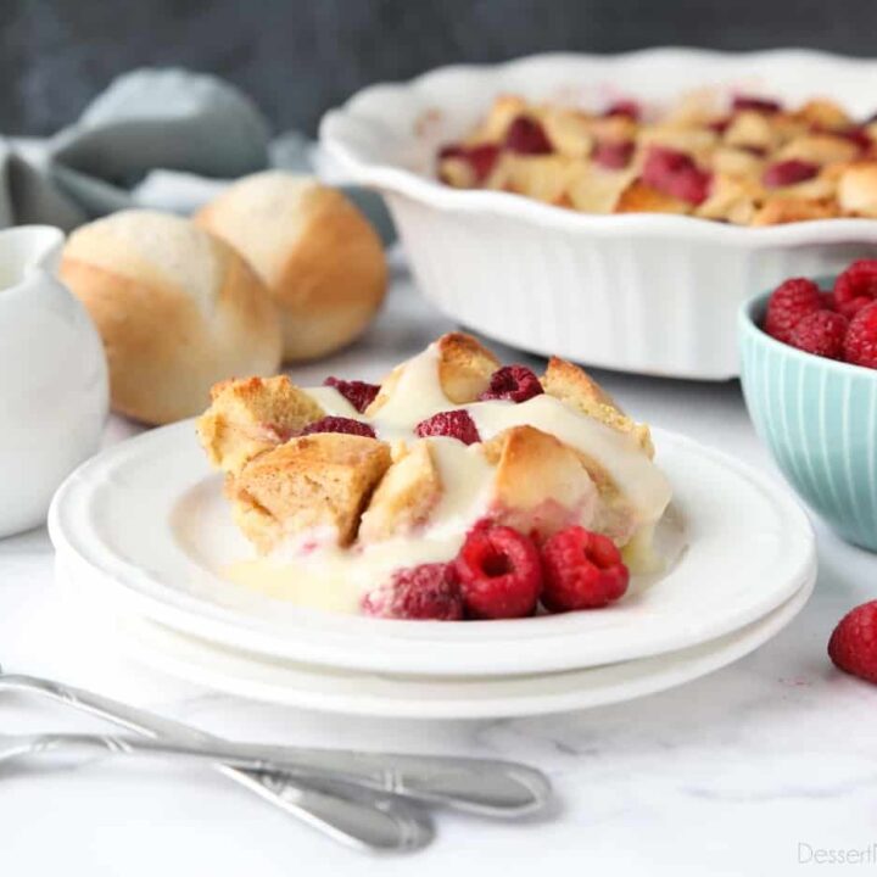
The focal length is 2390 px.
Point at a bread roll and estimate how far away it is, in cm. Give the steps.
Location: (171, 311)
Opposite edges: (90, 223), (229, 376)
Span in pixels = √((229 − 90)² + (376 − 223)²) = 207 px
Real span ≈ 6.6 cm
Distance from the camera = focal length × real span / span in pixels = 2390 × 6.6 / 207 = 76.2 cm
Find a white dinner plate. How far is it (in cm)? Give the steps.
Location: (195, 536)
Opposite edges: (55, 542), (804, 579)
Span in pixels = √((804 − 55)² + (579 − 542)²) = 750 px
Real span ≈ 18.0 cm
Distance from the camera = focal length × real span / span in pixels = 2390 × 18.0 / 750 = 57.4 cm
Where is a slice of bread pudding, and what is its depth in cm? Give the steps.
Location: (431, 461)
Opposite edges: (216, 464), (651, 453)
Span in pixels = √((651 − 216)² + (464 − 453)²) = 435 px
Real span ≈ 10.7 cm
Distance from the camera = focal length × real span / span in pixels = 2390 × 10.7 / 435 = 58.8 cm
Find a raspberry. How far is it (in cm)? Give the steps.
Location: (418, 595)
Opposite edges: (362, 602), (459, 590)
Span in pixels = √((459 − 362)² + (602 − 590)²) = 98 px
Real span ≈ 2.3 cm
Distance from the camera = focal length × real span / span in pixels = 2390 × 2.3 / 98 = 56.1 cm
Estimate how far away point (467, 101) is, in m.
0.989
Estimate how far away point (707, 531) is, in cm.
61.1
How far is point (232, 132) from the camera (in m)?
1.008
